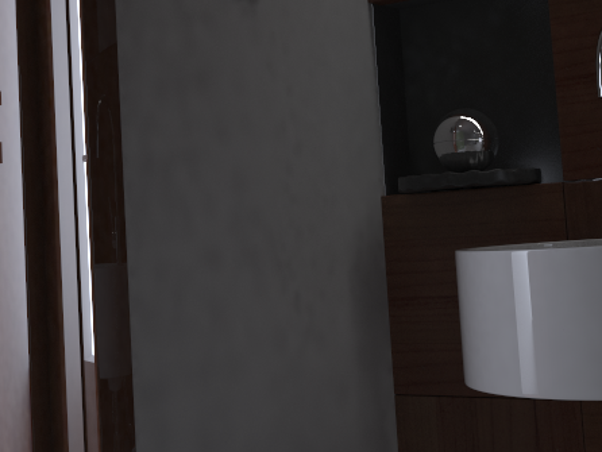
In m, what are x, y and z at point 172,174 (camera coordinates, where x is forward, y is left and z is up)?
(1.52, 0.16, 0.07)

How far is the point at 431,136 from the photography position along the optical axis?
2.02 meters

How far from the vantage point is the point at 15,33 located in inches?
55.9

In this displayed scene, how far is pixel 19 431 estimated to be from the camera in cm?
143

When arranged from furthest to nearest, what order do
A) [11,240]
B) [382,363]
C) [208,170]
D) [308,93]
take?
[382,363], [308,93], [208,170], [11,240]

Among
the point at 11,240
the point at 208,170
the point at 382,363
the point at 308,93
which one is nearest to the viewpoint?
the point at 11,240

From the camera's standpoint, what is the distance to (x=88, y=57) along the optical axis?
1.41m

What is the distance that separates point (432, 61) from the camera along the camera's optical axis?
2016 mm

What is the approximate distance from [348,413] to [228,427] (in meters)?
0.29

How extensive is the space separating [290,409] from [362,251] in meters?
0.30

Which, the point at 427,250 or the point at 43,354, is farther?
the point at 427,250

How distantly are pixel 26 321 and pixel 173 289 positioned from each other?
0.19 m

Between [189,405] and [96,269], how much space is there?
24 cm

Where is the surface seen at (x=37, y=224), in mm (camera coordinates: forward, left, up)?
(1433, 314, 2)

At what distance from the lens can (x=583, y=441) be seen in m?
1.77

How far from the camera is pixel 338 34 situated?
1.87m

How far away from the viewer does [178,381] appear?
1.52 metres

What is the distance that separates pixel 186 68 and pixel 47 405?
458 mm

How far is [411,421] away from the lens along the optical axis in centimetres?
193

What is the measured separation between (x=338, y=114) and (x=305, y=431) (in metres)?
0.48

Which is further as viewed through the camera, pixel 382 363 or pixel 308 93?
pixel 382 363

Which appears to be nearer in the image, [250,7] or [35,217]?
[35,217]

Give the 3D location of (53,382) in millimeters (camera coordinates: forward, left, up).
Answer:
(1436, 292, -183)
